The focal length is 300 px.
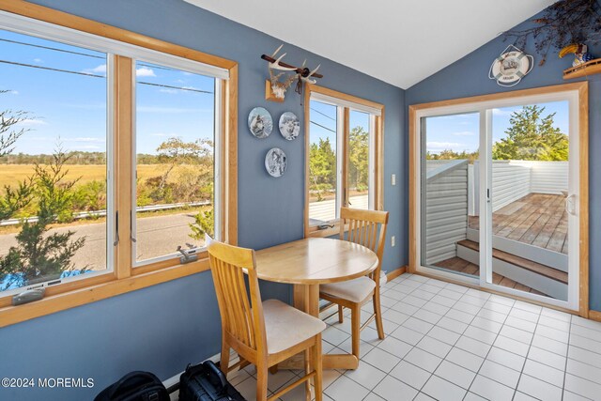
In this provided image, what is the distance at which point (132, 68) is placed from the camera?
1699 mm

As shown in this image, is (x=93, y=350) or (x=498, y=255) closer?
(x=93, y=350)

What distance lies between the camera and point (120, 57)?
1646 mm

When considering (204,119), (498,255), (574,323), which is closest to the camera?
(204,119)

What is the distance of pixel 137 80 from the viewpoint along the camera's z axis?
1751 millimetres

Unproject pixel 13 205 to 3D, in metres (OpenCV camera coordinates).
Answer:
(-1.35, 0.02, 1.41)

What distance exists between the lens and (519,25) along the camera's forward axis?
118 inches

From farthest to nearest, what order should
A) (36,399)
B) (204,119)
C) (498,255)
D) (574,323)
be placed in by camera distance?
(498,255) → (574,323) → (204,119) → (36,399)

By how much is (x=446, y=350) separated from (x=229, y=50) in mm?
2697

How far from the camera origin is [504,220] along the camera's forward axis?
3.30 metres

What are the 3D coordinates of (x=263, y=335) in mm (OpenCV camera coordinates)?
(-176, 640, 1422)

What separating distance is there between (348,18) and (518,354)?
2.83 m

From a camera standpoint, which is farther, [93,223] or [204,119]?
[204,119]

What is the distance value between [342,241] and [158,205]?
142cm

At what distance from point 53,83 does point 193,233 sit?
1.11 m

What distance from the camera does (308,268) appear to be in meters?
1.82

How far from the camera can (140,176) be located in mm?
1789

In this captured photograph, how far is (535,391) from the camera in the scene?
1840mm

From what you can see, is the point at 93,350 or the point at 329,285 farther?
the point at 329,285

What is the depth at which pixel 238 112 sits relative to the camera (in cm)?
213

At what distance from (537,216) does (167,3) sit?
3.77 m

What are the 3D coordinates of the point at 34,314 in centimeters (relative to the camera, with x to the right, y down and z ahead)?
(-122, 52, 137)

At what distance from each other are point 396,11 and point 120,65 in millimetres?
2051
